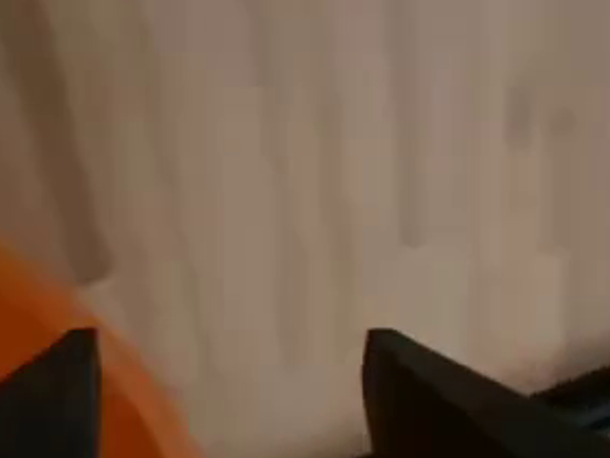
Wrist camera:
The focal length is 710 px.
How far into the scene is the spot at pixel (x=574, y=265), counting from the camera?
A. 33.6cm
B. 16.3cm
A

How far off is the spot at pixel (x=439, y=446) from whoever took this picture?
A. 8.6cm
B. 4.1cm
A

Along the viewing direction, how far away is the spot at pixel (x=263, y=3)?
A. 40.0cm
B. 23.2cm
B

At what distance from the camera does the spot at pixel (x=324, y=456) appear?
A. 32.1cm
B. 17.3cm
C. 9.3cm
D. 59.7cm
A

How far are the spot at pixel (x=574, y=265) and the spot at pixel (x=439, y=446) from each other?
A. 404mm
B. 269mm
B

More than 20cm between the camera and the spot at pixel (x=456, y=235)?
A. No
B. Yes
B

